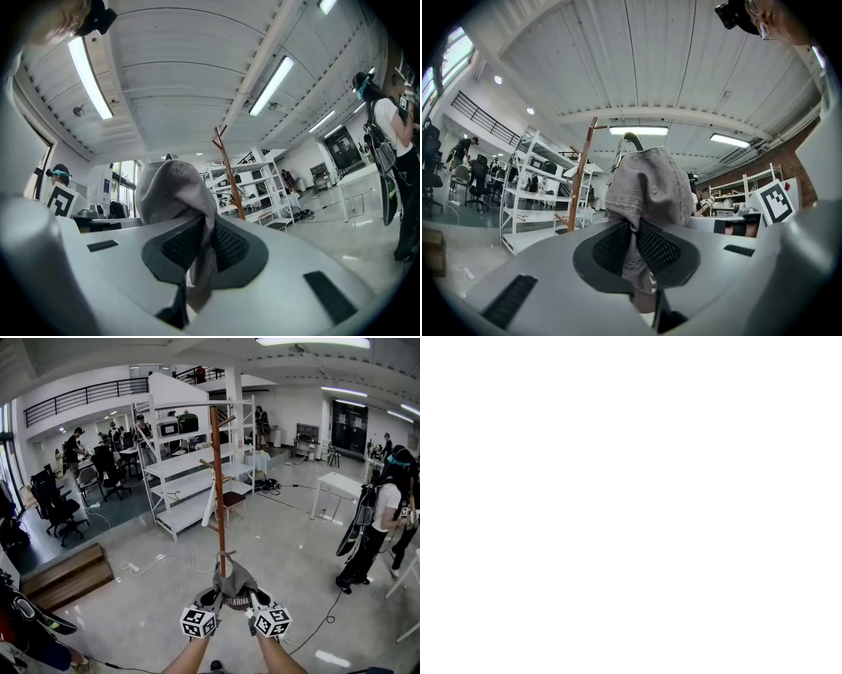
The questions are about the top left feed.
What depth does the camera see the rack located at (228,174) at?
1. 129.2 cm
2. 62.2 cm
2
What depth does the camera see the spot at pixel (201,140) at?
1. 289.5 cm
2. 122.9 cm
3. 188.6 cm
1
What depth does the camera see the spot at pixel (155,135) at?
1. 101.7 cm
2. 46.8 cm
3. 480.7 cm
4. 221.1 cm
4
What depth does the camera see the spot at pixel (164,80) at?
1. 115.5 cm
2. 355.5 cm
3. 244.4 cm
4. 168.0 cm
1
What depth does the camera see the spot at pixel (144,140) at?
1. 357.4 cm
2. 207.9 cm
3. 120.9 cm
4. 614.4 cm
2
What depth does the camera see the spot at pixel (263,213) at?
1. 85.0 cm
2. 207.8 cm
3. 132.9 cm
2
